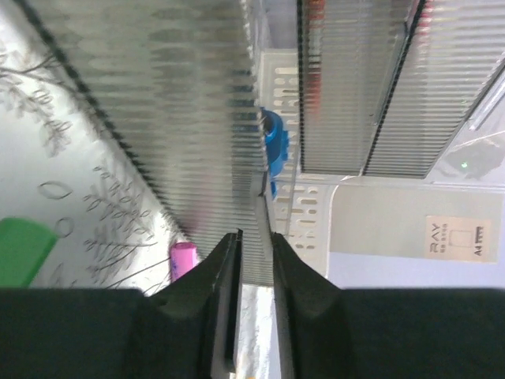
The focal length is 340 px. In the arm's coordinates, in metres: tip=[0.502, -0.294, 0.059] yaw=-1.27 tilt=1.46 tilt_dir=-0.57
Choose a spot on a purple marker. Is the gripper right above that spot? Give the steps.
Purple marker: pixel (185, 249)
Going straight down, the gripper lands at: (157, 231)
Gap right in the picture ≈ 0.016 m
Gap up in the picture ≈ -0.013 m
Picture right, in the arm's axes = (cos(yaw), sin(yaw)) = (cos(-1.27), sin(-1.27)) = (0.296, -0.955)
Picture up, in the arm's axes = (-sin(yaw), cos(yaw)) = (0.955, 0.296)
Move = gap right * picture right + gap up * picture up = 0.016 * (0.296, -0.955) + (-0.013) * (0.955, 0.296) = (-0.008, -0.019) m
Goal = tip + move = (0.502, -0.294) + (-0.008, -0.019) = (0.494, -0.313) m
Length of the move = sqrt((-0.008)^2 + (-0.019)^2) = 0.021 m
Lined up (within 0.02 m)? 0.021 >= 0.02, so no
